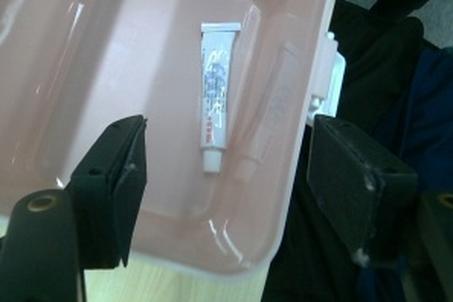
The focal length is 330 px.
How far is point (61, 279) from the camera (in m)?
0.050
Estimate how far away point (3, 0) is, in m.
0.157
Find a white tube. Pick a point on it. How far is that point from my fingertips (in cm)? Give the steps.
Where the fingertips would meet: pixel (225, 141), depth ≈ 11.4 cm
White tube: pixel (217, 32), depth ≈ 28.7 cm
Forward = object depth − fingertip depth = 28.7 − 11.4 = 17.3 cm
Right of the fingertips ≈ 0.8 cm
Down from the fingertips ≈ -8.2 cm
Distance = √(forward² + right² + down²) = √(17.3² + 0.8² + (-8.2)²) = 19.2 cm
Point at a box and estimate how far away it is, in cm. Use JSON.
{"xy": [73, 55], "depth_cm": 26.9}
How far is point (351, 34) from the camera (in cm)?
38.7
